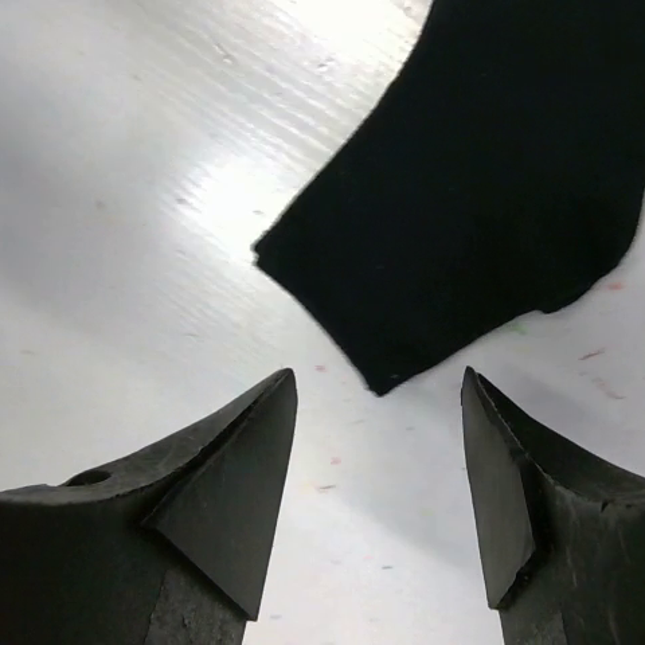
Please say if the fabric at (x=479, y=202) is on the left or right of the tool.
[A] right
[B] left
[A]

Guess how far the fabric at (x=479, y=202) is from the lens.
[A] 45 cm
[B] 29 cm
[C] 12 cm
[D] 19 cm
[D]

